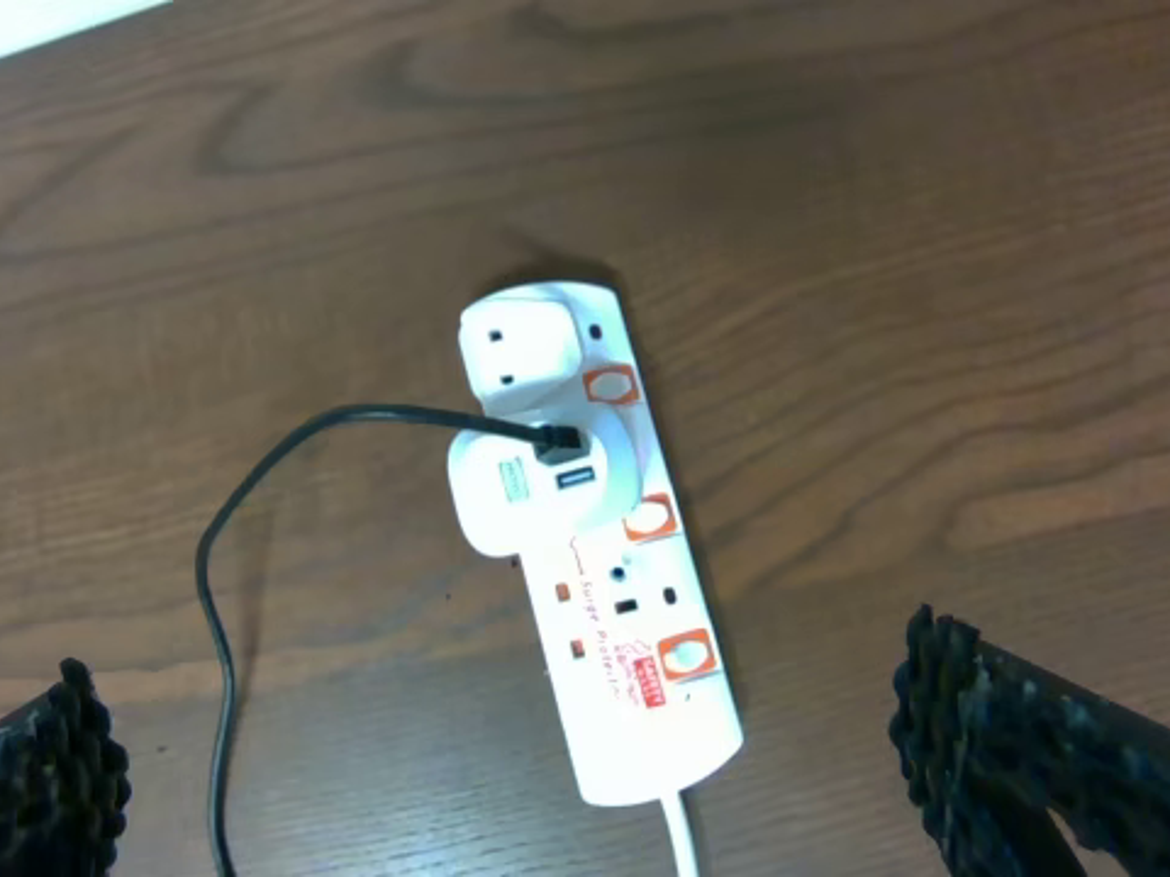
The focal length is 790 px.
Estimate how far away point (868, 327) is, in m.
0.33
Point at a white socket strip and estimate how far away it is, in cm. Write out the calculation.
Position in the image: (578, 512)
Endpoints: (505, 291), (652, 799)
Size in the image = sqrt((652 - 505)^2 + (799 - 291)^2) = 529 px
True size: about 20.7 cm
Depth = focal length * true size / size in the image = 790 * 20.7 / 529 = 30.9 cm
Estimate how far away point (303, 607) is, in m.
0.35
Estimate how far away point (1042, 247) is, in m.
0.33
